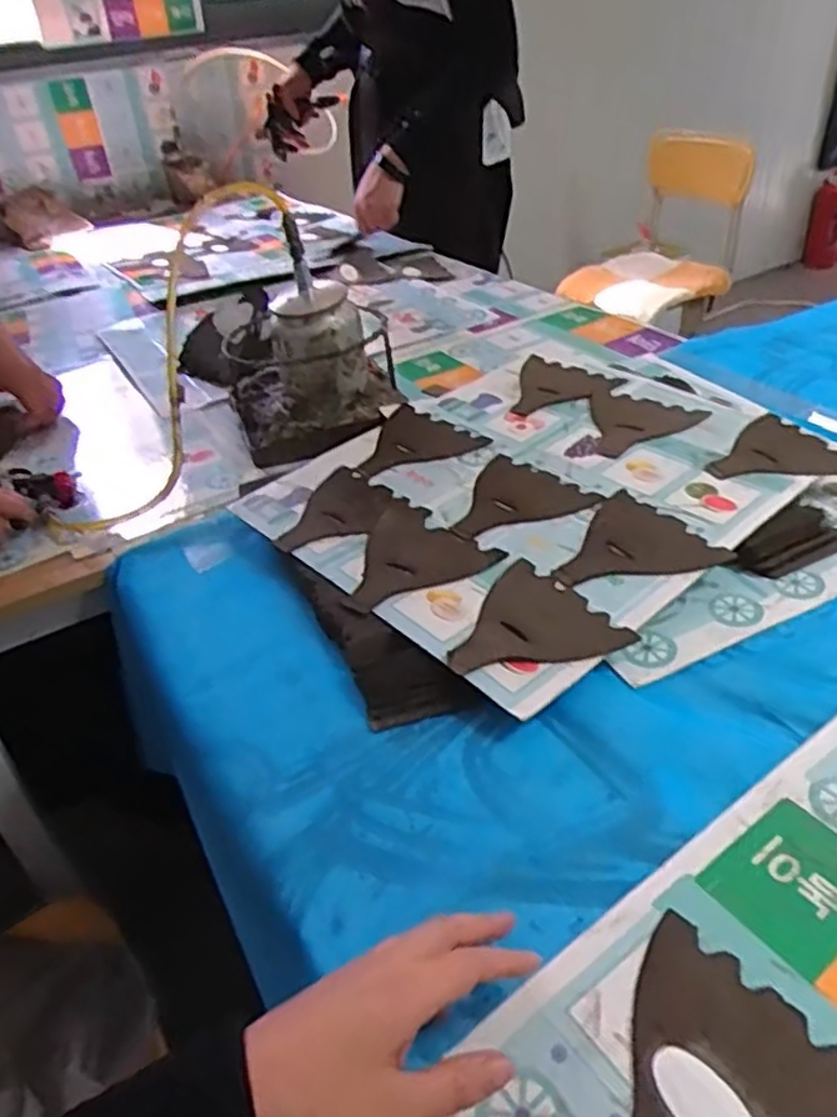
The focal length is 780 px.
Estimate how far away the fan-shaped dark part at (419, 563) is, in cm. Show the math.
Edge pixels: (391, 502), (500, 561)
Physical span ≈ 10.5 cm
Span in the image = √((500 - 391)² + (561 - 502)²) = 124 px
Depth = focal length · physical span / span in the image = 780 · 10.5 / 124 = 66.0 cm
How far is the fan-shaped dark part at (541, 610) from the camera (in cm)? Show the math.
Edge pixels: (460, 644), (633, 643)
Physical span ≈ 12.9 cm
Span in the image = √((633 - 460)² + (644 - 643)²) = 173 px
Depth = focal length · physical span / span in the image = 780 · 12.9 / 173 = 58.2 cm
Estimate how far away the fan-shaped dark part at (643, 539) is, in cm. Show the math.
Edge pixels: (552, 574), (732, 552)
Physical span ≈ 15.1 cm
Span in the image = √((732 - 552)² + (574 - 552)²) = 181 px
Depth = focal length · physical span / span in the image = 780 · 15.1 / 181 = 65.1 cm
